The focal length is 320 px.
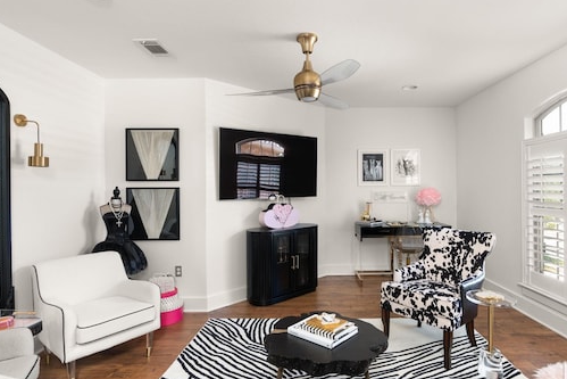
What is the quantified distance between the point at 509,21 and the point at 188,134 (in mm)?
3150

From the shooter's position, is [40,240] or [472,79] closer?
[40,240]

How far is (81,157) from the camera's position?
11.3ft

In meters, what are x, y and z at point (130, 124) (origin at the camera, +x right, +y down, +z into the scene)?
(-1.68, -0.72, 3.79)

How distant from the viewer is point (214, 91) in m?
3.77

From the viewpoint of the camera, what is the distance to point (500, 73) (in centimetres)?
332

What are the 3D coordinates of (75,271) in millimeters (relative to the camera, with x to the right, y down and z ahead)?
(-1658, 662, 2784)

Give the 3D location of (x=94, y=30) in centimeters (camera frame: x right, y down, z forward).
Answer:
(-144, -123, 267)

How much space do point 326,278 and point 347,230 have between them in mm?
793

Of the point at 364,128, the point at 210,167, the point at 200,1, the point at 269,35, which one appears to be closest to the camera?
the point at 200,1

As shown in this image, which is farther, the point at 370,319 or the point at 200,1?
the point at 370,319

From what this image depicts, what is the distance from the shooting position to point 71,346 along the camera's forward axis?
227 cm

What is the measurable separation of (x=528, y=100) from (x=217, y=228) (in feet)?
11.8

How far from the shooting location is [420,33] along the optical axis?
2506 mm

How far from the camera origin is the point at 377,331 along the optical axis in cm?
205

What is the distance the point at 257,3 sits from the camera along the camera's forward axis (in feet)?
7.19

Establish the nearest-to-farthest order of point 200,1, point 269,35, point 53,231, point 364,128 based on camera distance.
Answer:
point 200,1, point 269,35, point 53,231, point 364,128

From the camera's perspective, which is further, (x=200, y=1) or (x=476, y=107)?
(x=476, y=107)

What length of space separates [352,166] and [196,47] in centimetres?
291

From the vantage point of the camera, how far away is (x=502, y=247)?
3572mm

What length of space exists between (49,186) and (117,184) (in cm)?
75

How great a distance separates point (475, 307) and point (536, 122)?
2.16 metres

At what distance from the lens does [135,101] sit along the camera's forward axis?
12.4 feet
